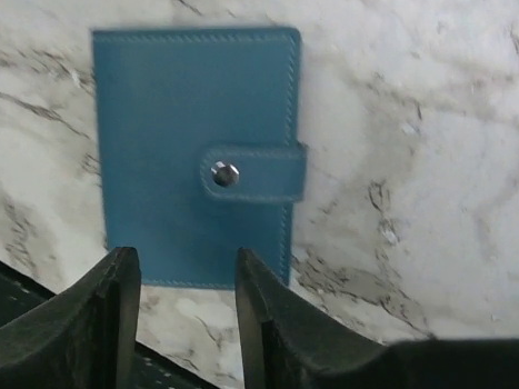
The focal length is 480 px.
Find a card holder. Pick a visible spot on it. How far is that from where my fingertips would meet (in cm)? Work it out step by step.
Where the fingertips would meet: pixel (185, 258), depth ≈ 14.9 cm
Card holder: pixel (201, 152), depth ≈ 19.2 cm
Ahead = object depth - fingertip depth = 19.2 - 14.9 = 4.3 cm
Right of the fingertips ≈ 0.5 cm
Down from the fingertips ≈ -3.7 cm
Total distance = sqrt(ahead^2 + right^2 + down^2) = sqrt(4.3^2 + 0.5^2 + (-3.7)^2) = 5.7 cm
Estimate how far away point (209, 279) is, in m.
0.215
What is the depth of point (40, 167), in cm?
21.4
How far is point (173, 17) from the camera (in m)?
0.184
